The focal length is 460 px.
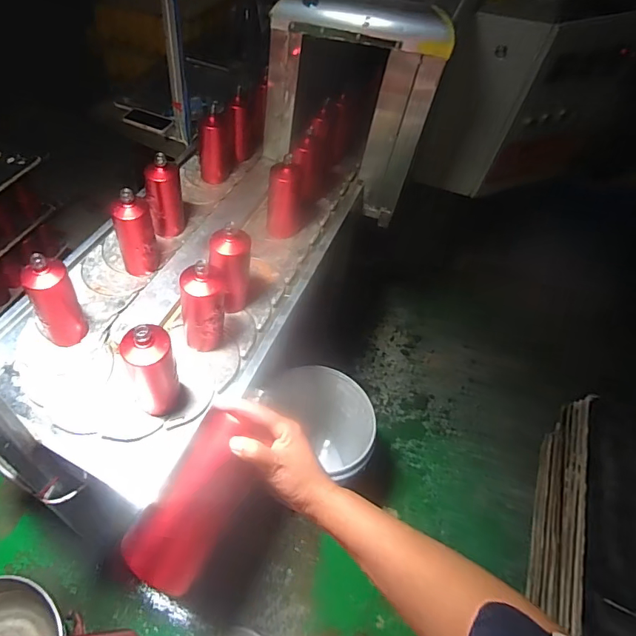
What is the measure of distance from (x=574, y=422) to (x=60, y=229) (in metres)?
2.023

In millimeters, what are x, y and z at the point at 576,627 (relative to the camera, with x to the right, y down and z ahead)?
(508, 627, 1098)

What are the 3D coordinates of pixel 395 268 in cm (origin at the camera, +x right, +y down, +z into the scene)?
(28.8, -20.8, 193.9)

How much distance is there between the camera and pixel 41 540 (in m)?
1.184

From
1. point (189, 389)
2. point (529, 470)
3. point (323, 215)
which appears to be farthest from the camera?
point (529, 470)

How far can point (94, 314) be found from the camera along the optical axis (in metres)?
0.920

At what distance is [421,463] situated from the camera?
156.8 centimetres

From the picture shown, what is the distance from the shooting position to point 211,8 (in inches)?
86.80

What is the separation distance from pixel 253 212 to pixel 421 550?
36.67 inches

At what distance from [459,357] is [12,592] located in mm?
1583

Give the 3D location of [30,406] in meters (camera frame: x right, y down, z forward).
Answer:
(-0.533, 0.163, 0.780)

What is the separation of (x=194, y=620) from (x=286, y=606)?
242 millimetres

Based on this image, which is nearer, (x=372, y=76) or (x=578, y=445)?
(x=372, y=76)

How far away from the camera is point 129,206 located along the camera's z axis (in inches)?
35.17

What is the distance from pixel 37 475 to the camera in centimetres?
75.9

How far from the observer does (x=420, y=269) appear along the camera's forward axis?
6.268 feet

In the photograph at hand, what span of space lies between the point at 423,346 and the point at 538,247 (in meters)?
0.519

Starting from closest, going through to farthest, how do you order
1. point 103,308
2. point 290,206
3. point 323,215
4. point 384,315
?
point 103,308 → point 290,206 → point 323,215 → point 384,315

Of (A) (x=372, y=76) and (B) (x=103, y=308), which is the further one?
(A) (x=372, y=76)

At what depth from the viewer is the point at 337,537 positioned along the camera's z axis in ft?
1.486

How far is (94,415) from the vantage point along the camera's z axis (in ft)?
2.591

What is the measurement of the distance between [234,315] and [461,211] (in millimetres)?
1163

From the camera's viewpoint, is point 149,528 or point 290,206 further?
point 290,206
